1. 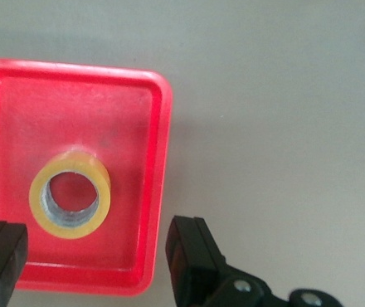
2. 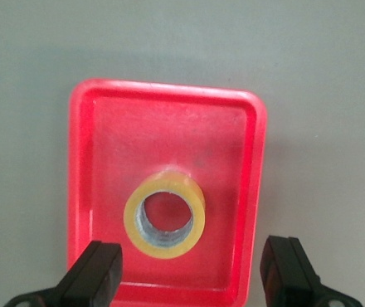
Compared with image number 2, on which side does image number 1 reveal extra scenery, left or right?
Right
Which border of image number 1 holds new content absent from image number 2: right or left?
Right
